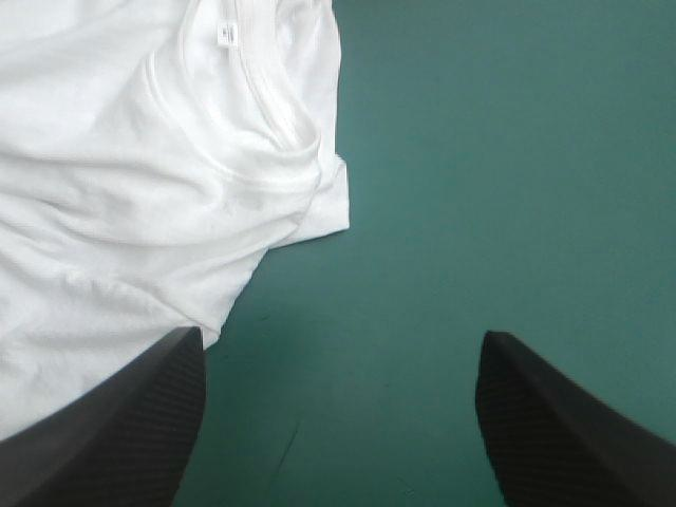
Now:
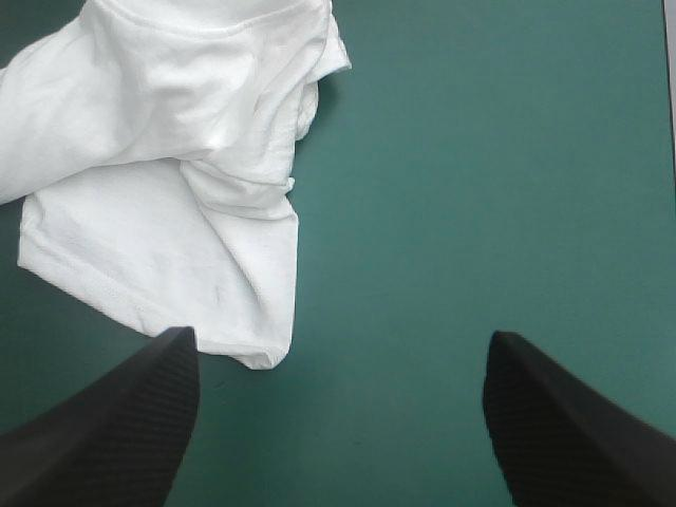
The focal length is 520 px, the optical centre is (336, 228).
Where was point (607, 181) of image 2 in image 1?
[646, 163]
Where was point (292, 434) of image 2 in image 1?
[328, 374]
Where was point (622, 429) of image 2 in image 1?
on the gripper
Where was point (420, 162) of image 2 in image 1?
[469, 128]
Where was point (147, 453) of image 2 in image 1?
on the gripper
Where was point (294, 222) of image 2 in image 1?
[343, 175]
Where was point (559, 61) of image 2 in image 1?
[611, 42]
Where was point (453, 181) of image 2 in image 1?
[499, 149]
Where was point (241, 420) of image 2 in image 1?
[282, 356]
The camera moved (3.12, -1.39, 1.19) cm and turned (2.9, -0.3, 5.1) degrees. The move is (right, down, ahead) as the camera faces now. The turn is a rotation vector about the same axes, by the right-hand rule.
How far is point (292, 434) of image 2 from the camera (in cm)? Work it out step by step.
Match in image 1: (328, 374)
Lens distortion: small
Corrected for the turn = (328, 374) rotated by (-2.9, 0.3, -5.1) degrees = (345, 403)
Parallax in x = 345 - 292 = 53 px
Pixels from centre = 345 - 336 = 9 px
Depth = (focal length * move right - pixels from centre * move ahead) / parallax = (520 * 3.12 - 9 * 1.19) / 53 = (1622.4 - 10.71) / 53 = 1611.69 / 53 = 30.4 cm
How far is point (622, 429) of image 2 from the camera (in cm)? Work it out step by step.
Match in image 1: it moves with the camera, so can't triangulate
Estimated depth ~ 8.0 cm
